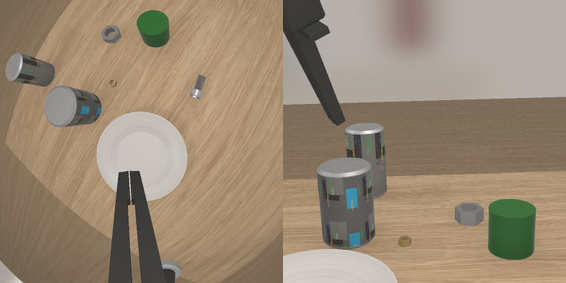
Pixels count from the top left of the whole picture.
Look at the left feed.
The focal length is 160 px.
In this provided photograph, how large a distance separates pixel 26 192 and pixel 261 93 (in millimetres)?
1855

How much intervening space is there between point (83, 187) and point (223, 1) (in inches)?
23.33

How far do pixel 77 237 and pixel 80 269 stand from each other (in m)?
0.576

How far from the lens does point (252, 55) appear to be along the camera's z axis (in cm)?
27.1

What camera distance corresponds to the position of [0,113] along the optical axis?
4.016 ft

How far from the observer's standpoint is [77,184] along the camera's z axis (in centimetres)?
39.1

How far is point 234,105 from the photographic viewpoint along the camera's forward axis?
11.76 inches

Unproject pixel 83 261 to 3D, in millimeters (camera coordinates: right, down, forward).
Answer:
(-582, 1250, 1299)

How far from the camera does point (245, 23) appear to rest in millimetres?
258

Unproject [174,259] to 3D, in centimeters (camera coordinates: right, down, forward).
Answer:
(10.0, 34.0, 37.8)

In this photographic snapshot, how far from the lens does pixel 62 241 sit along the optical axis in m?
1.303

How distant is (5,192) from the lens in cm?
138.4

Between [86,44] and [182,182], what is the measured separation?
393 millimetres

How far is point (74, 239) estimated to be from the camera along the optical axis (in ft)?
4.132

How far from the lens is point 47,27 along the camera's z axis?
0.999 metres

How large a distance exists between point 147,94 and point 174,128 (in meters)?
0.091

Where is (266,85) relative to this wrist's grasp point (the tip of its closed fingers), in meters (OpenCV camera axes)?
(0.292, -0.151, 0.141)

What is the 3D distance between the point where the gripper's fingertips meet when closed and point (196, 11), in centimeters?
38.1

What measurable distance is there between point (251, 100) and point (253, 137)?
0.081 m

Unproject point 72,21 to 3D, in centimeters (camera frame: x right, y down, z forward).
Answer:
(-18.1, -32.9, 32.8)
